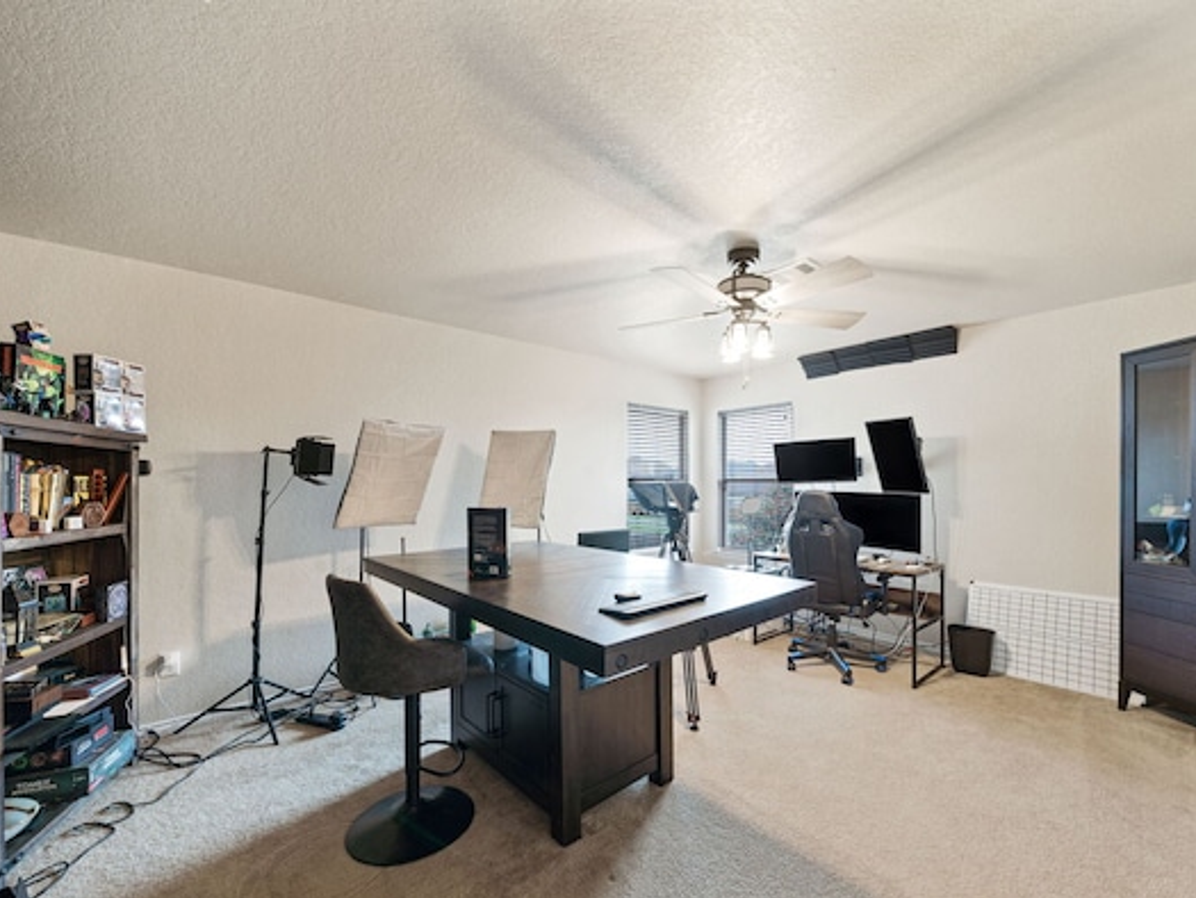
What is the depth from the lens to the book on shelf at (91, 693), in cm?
224.4
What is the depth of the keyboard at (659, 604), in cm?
156.4
